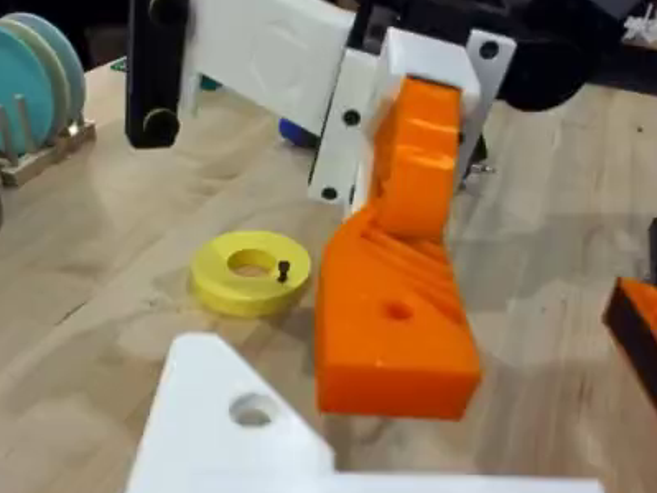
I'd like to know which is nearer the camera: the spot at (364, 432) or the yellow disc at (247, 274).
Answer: The spot at (364, 432) is closest.
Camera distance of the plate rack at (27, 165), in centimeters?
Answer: The plate rack at (27, 165) sits about 56.1 cm away.
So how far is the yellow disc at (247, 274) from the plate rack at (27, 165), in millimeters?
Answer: Roughly 258 mm.
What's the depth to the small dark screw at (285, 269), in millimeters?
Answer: Maybe 432 mm.
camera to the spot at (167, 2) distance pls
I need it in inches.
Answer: Roughly 11.8 in from the viewpoint.
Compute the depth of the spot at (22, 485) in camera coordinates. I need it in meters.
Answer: It's about 0.308 m away.
